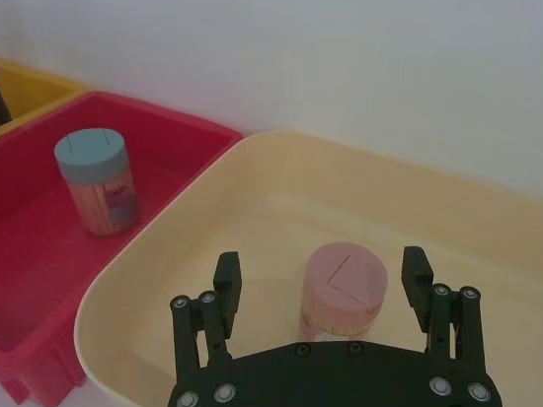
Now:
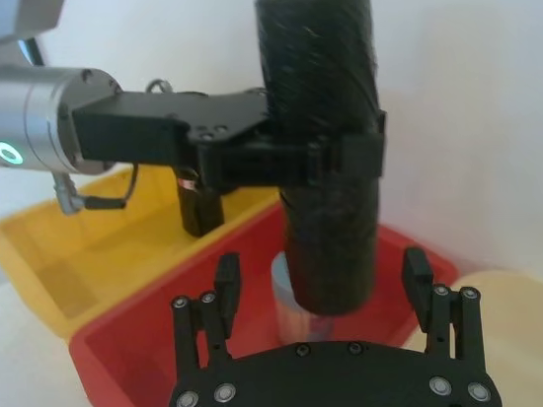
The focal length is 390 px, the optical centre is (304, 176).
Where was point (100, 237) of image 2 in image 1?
out of view
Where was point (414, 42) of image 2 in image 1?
out of view
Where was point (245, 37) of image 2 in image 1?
out of view
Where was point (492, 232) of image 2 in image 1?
[272, 92]
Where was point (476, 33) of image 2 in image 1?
out of view
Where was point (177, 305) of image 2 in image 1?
on the gripper
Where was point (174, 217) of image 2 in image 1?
out of view
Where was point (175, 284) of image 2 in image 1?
out of view
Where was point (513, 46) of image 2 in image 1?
out of view
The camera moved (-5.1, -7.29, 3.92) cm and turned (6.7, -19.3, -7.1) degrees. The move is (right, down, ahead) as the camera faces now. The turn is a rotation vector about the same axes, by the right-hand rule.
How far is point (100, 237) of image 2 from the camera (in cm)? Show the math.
Match in image 1: out of view, so can't triangulate
Depth ≈ 44.3 cm
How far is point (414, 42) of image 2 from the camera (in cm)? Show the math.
Match in image 1: out of view, so can't triangulate
Depth ≈ 27.6 cm
